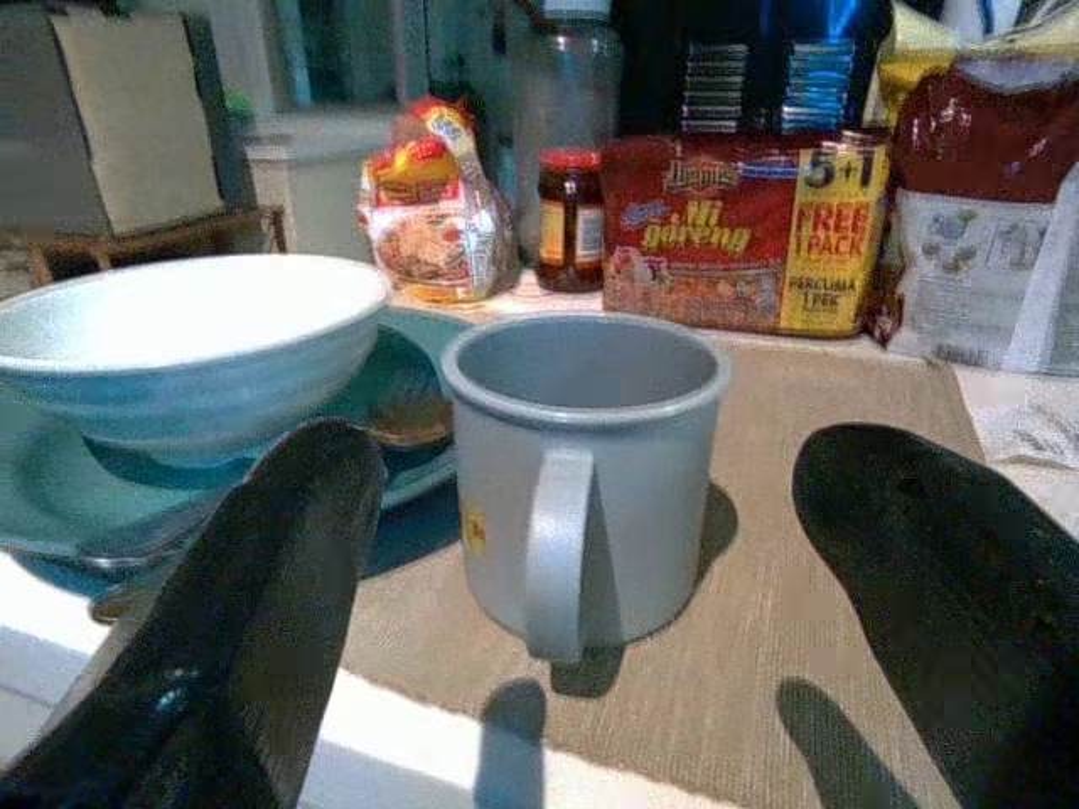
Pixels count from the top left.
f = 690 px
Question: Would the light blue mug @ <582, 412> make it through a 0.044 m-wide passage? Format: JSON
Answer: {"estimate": false}

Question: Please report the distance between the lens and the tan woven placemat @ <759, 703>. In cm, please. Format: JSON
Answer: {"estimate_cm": 17.6}

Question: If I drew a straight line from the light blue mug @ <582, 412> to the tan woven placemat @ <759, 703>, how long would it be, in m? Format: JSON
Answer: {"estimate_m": 0.090}

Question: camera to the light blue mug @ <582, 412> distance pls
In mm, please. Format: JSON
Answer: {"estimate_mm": 162}

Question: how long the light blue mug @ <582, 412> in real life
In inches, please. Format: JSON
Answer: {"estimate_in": 4.1}

